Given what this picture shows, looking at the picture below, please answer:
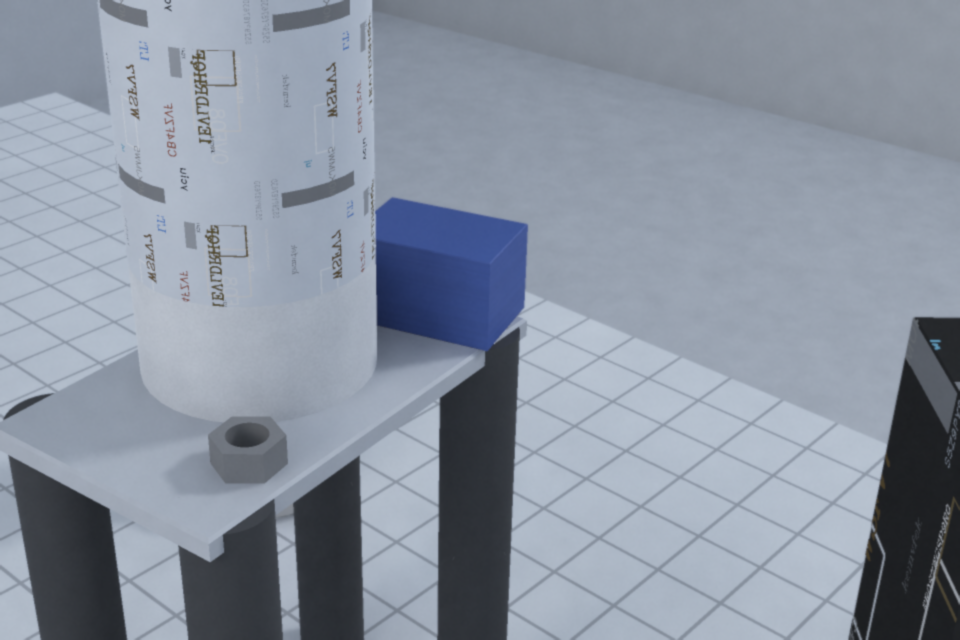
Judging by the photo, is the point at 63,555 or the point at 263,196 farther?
the point at 63,555

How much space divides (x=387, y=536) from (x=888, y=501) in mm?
244

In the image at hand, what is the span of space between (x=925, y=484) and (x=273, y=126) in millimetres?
264

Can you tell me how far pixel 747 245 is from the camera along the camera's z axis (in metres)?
2.716

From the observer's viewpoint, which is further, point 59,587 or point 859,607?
point 859,607

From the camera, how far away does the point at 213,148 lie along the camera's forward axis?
1.204 feet

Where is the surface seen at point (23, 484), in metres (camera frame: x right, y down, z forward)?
(-0.138, 0.050, 0.411)

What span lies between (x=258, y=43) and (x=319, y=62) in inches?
0.73

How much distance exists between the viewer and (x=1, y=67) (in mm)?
3123

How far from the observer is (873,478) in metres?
0.706

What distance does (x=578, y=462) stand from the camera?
2.337 ft

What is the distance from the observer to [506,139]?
10.460 feet

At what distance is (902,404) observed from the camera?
50.5cm

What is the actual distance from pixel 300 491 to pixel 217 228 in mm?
78

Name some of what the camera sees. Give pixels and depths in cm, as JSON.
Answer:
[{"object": "block", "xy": [448, 272], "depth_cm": 44.3}]

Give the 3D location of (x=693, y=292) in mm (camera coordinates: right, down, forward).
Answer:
(397, -51, 2534)

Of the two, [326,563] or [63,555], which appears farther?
[326,563]

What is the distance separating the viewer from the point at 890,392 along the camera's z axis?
7.348 ft
